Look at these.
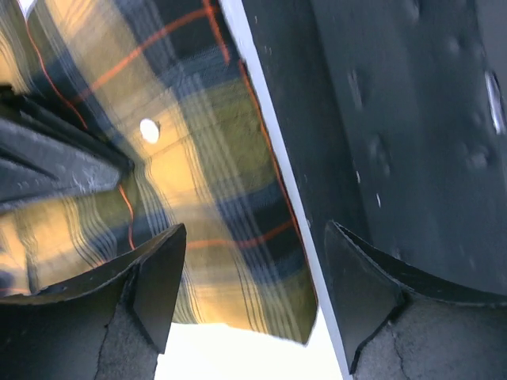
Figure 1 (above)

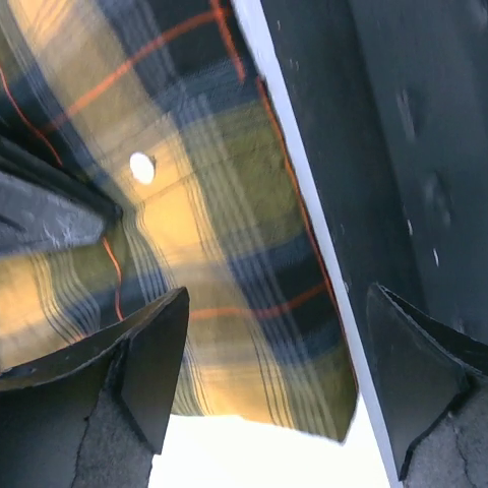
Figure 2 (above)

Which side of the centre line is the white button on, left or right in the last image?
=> Left.
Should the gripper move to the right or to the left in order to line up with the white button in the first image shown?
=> Left.
